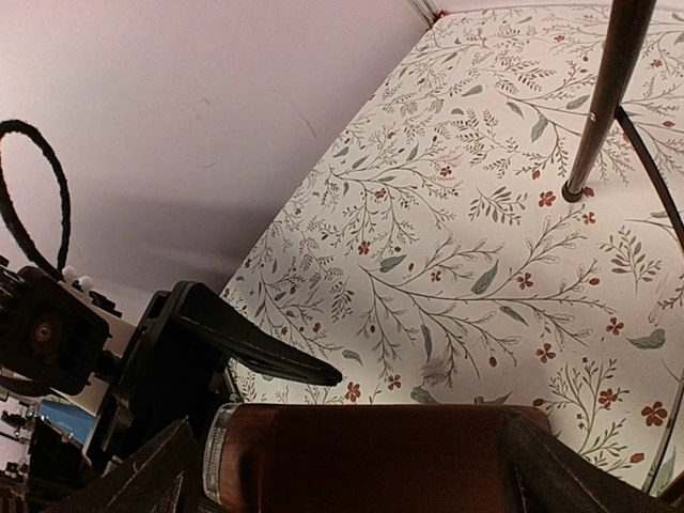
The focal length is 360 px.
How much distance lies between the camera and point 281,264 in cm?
52.0

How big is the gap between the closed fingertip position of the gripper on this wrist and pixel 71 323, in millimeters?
105

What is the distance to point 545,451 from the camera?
0.069 meters

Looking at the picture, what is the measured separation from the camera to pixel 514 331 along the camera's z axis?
253 millimetres

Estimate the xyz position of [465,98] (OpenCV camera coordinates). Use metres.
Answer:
(0.157, -0.199, 0.422)

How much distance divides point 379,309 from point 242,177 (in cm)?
39.5

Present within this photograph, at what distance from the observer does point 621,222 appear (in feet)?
0.743

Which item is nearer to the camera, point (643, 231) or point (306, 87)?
point (643, 231)

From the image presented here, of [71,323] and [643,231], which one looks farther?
[643,231]

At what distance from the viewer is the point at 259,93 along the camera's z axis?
1.895 ft

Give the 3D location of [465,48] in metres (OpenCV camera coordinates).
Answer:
(0.188, -0.316, 0.478)

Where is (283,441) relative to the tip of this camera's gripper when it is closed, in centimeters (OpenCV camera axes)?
(-1.8, 0.1, 0.1)

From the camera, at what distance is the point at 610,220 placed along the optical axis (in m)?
0.234

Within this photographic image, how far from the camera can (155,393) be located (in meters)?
0.142

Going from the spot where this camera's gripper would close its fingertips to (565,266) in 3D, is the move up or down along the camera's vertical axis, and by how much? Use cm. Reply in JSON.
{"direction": "up", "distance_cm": 4.3}

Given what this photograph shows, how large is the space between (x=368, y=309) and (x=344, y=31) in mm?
524

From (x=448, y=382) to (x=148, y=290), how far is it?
0.572m

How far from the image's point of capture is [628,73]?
9.0 cm

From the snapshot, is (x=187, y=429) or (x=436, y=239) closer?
(x=187, y=429)

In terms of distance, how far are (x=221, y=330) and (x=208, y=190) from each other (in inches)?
20.33

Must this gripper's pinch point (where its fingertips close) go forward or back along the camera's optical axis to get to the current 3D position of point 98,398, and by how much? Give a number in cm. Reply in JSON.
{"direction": "forward", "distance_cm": 5.2}

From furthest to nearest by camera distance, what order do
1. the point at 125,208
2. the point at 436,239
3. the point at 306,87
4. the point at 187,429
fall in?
1. the point at 306,87
2. the point at 125,208
3. the point at 436,239
4. the point at 187,429

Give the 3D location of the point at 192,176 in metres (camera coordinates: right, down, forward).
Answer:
(-0.259, -0.133, 0.583)

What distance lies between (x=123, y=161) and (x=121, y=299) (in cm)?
25.9

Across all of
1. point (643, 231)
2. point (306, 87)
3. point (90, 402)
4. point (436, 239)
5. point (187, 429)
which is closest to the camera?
point (187, 429)

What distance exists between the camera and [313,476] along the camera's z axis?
94 millimetres

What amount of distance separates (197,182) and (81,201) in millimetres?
209
